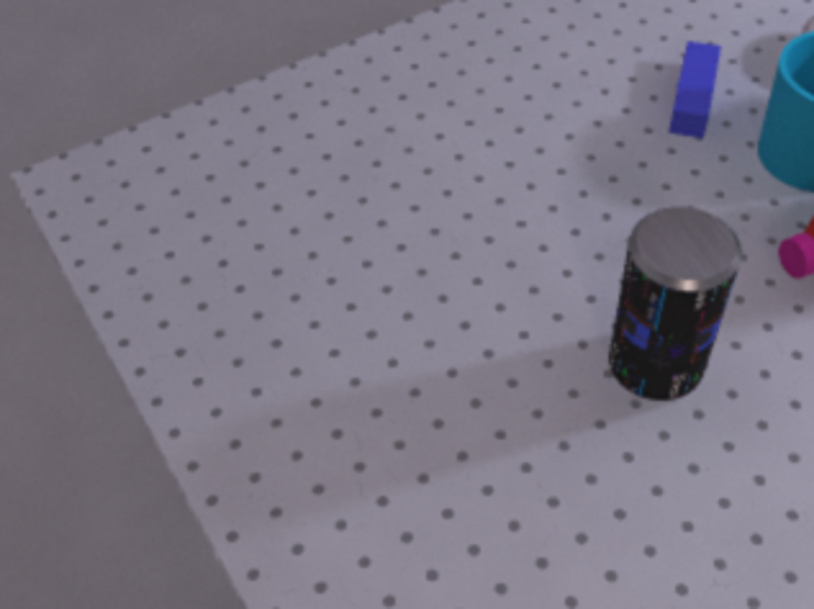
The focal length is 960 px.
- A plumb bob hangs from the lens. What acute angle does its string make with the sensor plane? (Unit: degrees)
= 50
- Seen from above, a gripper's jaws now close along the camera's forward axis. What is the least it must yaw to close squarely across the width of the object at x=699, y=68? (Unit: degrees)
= 73
